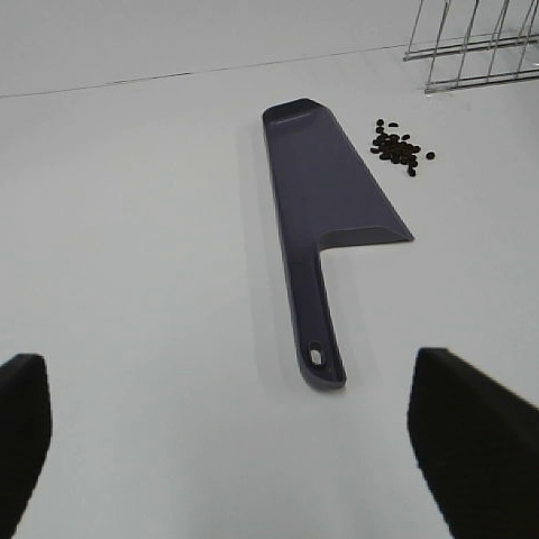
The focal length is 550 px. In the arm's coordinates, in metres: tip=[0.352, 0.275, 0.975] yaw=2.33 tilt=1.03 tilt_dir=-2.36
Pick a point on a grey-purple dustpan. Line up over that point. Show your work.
Grey-purple dustpan: pixel (320, 215)
Going straight down, the gripper lands: below the image
Error right in the image ~ 0.081 m
Error up in the image ~ 0.283 m
Image right, in the arm's axes = (cos(yaw), sin(yaw)) = (cos(2.33), sin(2.33)) = (-0.688, 0.725)
Image up, in the arm's axes = (-sin(yaw), cos(yaw)) = (-0.725, -0.688)
Move = error right * image right + error up * image up = 0.081 * (-0.688, 0.725) + 0.283 * (-0.725, -0.688) = (-0.261, -0.136) m
New position = tip + move = (0.352, 0.275) + (-0.261, -0.136) = (0.091, 0.139) m
Length of the move = sqrt((-0.261)**2 + (-0.136)**2) = 0.294 m
Lined up before moving (within 0.02 m)? 0.294 >= 0.02, so no
